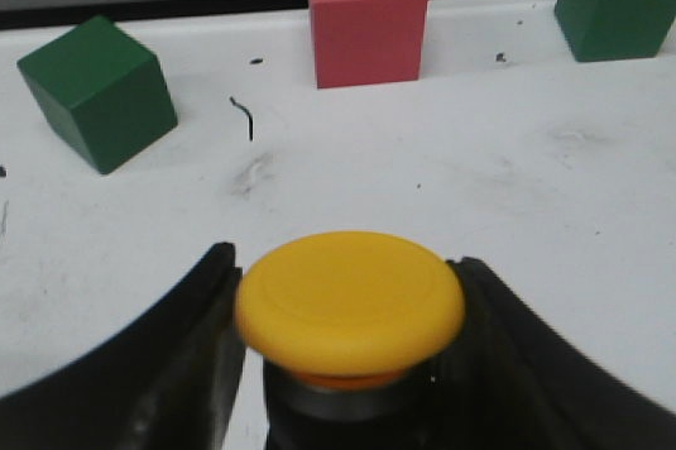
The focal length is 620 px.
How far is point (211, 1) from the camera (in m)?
0.391
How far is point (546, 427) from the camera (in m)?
0.073
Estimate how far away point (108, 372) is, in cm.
7.4
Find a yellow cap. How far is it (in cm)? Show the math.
Position in the image: (345, 304)
Edges: (236, 304), (464, 304)
Apparent size = 464 - 236 = 228 px
True size: about 3.7 cm
Depth = focal length * true size / apparent size = 620 * 3.7 / 228 = 10.1 cm
